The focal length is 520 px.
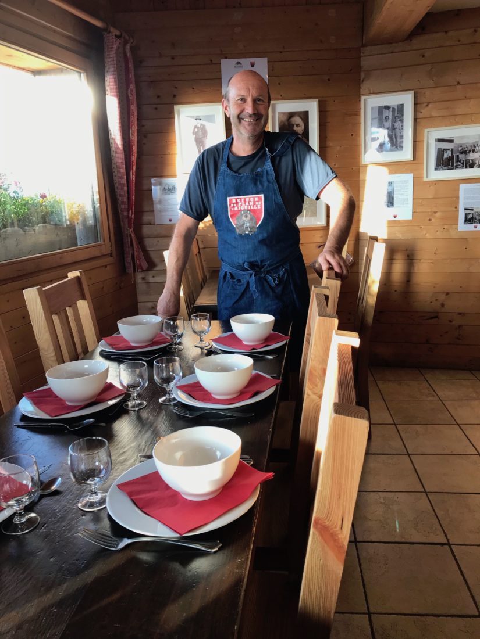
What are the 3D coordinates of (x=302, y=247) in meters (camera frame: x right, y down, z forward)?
(0.48, -0.56, 3.98)

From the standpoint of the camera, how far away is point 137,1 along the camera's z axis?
3693 mm

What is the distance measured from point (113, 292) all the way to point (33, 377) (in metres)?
1.06

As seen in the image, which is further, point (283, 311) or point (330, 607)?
point (283, 311)

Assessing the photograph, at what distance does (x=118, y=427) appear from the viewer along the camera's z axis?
1.26 metres

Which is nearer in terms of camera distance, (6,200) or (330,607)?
(330,607)

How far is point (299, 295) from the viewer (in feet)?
7.89

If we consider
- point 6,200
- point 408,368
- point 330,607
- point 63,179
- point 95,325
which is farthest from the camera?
point 408,368

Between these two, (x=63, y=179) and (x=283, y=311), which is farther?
(x=63, y=179)

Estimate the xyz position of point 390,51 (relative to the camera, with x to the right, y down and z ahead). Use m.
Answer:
(1.05, -1.88, 3.64)

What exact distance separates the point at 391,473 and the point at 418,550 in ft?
1.86

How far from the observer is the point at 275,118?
12.4 feet

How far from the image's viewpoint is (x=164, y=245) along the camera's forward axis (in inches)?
159

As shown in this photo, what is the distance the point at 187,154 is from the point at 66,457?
317 centimetres

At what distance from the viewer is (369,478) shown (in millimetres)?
2549

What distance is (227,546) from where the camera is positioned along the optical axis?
2.62 feet

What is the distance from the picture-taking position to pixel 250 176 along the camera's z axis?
237cm

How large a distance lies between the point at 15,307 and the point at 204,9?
8.26 feet

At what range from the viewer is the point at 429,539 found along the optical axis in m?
2.09

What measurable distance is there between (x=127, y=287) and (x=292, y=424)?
101 inches

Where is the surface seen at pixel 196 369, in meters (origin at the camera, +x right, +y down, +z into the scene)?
(-0.12, 0.13, 1.37)

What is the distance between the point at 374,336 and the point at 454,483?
68.4 inches

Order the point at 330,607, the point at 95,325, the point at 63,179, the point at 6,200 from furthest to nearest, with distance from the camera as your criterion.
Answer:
the point at 63,179 → the point at 6,200 → the point at 95,325 → the point at 330,607
